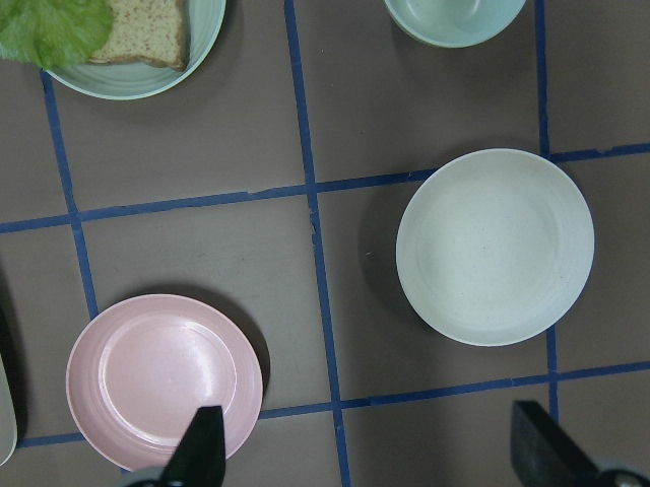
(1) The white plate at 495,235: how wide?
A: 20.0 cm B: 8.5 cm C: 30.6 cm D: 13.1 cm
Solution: A
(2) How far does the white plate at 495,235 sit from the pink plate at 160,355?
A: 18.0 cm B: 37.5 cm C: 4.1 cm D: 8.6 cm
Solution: B
